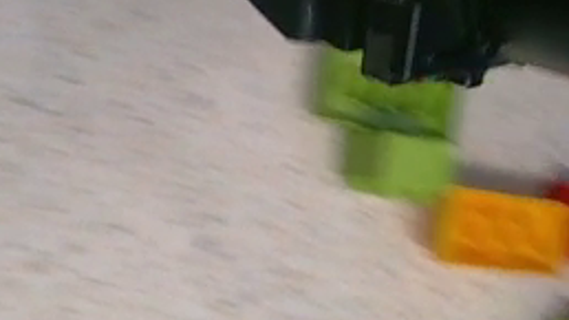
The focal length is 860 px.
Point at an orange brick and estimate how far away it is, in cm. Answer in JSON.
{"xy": [488, 228], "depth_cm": 34.9}
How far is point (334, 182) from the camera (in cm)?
34.5
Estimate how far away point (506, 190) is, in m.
0.38
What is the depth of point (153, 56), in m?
0.32
